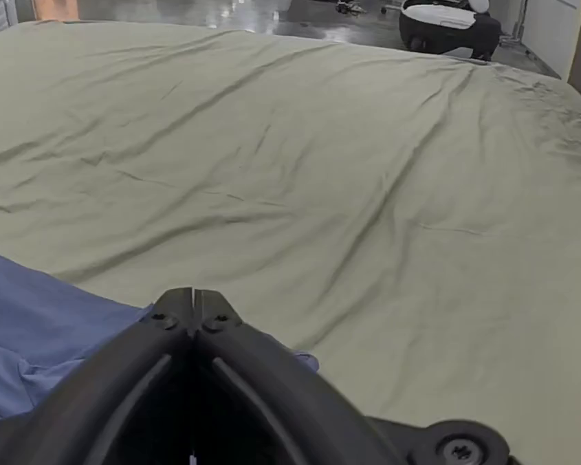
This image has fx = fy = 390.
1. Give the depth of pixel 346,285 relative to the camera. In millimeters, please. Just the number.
437
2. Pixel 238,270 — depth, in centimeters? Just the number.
43.1
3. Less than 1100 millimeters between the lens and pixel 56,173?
Yes
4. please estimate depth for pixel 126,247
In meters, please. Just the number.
0.427
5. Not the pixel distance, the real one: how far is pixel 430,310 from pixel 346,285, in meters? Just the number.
0.099
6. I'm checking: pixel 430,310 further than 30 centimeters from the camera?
Yes
